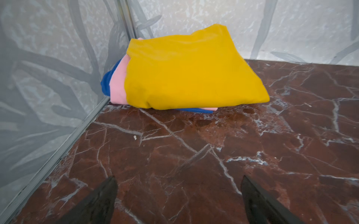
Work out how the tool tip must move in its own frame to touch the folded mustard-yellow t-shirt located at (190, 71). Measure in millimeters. 23 millimetres right, 49 millimetres up and 157 millimetres forward to get there.
